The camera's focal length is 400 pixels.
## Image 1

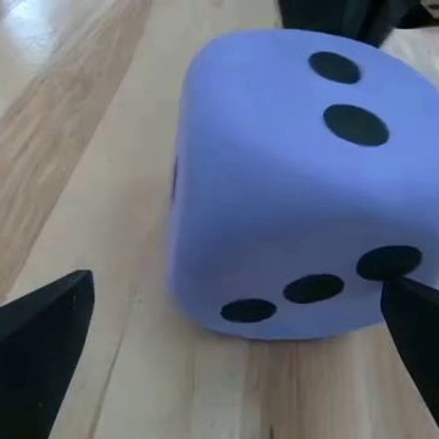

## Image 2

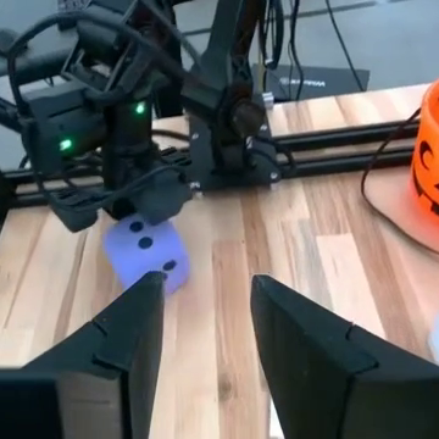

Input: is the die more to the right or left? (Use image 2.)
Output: Left
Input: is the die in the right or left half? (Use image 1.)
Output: Right
